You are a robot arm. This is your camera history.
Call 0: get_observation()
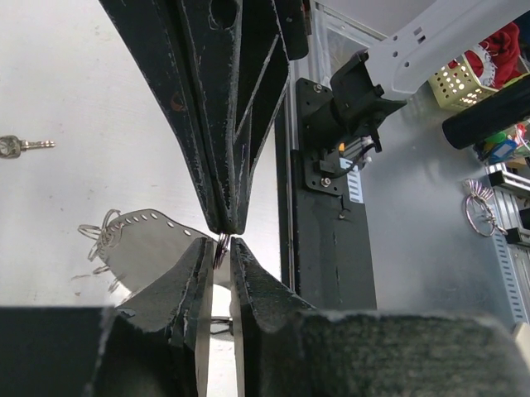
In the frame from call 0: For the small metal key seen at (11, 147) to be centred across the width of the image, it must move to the right.
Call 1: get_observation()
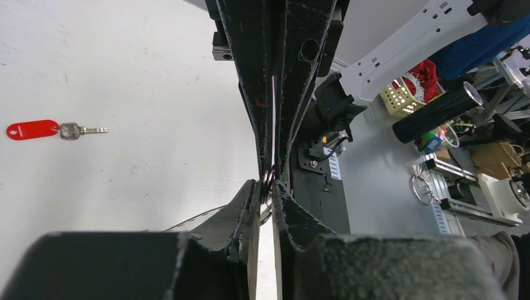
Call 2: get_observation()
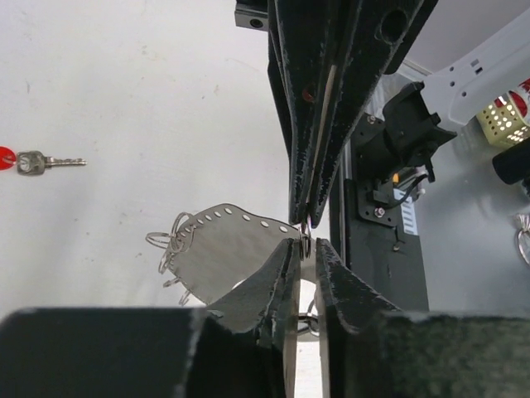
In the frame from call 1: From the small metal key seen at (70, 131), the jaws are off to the right as seen in the photo.
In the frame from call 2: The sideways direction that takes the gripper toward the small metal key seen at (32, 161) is left.
